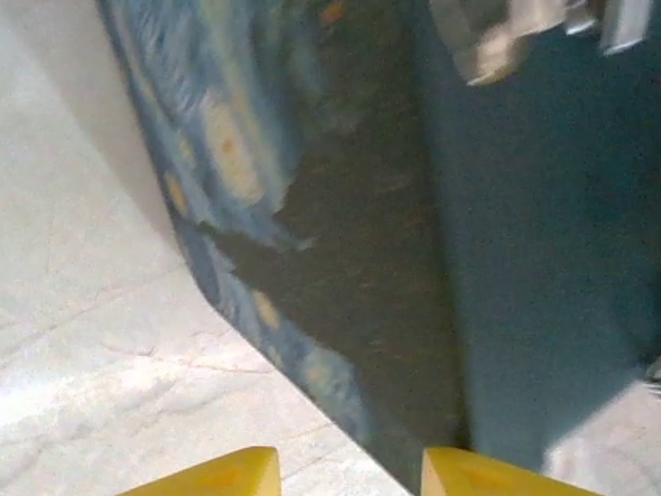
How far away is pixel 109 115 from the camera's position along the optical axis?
0.171 metres

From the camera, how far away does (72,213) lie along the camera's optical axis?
0.569 feet

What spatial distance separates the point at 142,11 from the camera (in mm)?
131

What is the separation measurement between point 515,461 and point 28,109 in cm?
14.5

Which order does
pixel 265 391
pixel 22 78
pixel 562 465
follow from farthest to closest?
pixel 562 465 > pixel 265 391 > pixel 22 78

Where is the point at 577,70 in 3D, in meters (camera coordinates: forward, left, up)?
(0.073, -0.030, 0.022)

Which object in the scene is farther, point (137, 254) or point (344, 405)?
point (137, 254)

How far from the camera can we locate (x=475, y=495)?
0.237ft

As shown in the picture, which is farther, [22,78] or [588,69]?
[22,78]

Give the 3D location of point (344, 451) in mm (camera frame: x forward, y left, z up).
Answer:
(252, -6, -84)

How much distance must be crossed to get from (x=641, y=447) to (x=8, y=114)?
392mm

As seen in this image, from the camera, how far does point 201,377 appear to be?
0.209 m

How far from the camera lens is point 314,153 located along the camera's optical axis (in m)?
0.088

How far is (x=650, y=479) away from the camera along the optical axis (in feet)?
1.307

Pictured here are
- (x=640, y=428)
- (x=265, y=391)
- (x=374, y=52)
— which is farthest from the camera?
(x=640, y=428)

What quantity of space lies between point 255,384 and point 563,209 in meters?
0.162

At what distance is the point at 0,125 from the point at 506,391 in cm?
14.2

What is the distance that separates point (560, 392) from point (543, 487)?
0.021 m

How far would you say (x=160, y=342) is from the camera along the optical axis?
0.649 feet

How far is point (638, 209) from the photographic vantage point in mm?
86

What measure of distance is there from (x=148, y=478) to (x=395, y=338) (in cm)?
15.4

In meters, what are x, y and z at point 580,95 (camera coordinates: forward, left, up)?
(0.075, -0.031, 0.019)

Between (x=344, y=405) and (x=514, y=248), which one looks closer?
(x=514, y=248)
